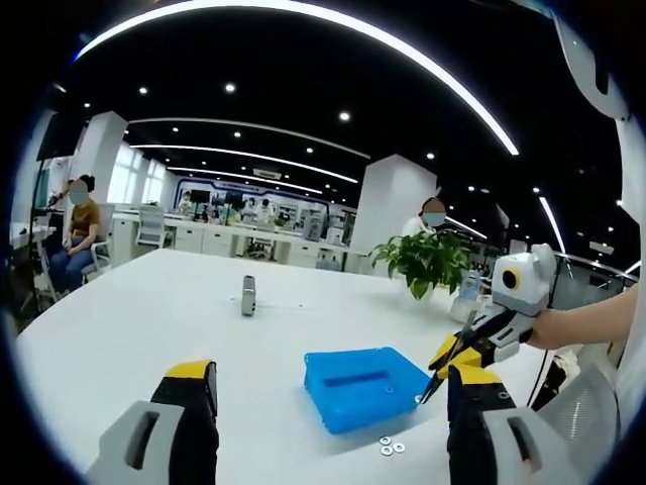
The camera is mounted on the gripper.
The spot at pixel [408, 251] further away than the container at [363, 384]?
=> yes
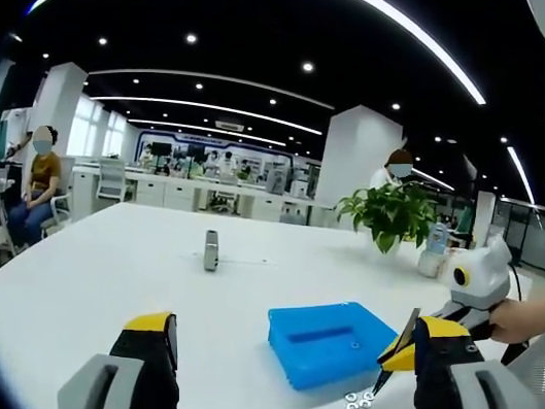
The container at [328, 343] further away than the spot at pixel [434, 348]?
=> yes
